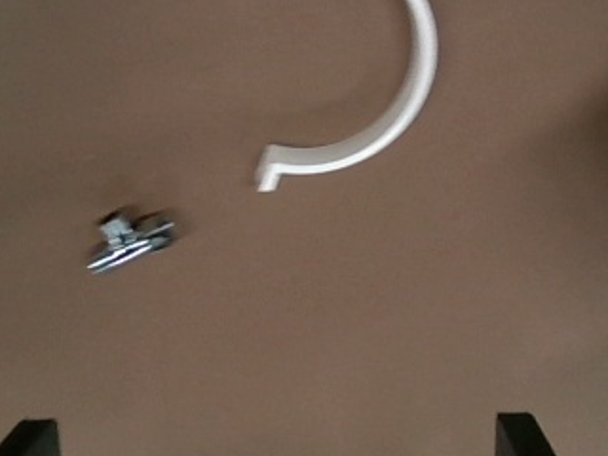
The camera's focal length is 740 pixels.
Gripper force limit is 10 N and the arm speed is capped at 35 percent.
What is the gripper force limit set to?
10 N
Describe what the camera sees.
A shiny silver metal clip and a white curved piece with a bent end lie apart on a plain brown surface. The white piece runs out of view at the top. Two dark gripper tips show at the bottom corners.
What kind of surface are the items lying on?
A plain brown surface
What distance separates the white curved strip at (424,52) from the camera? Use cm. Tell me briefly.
47.2 centimeters.
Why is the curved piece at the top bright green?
The curved piece is white, not green.
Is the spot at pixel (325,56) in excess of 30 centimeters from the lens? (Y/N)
Y.
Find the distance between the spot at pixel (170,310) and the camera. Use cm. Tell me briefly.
56.7 centimeters or so.
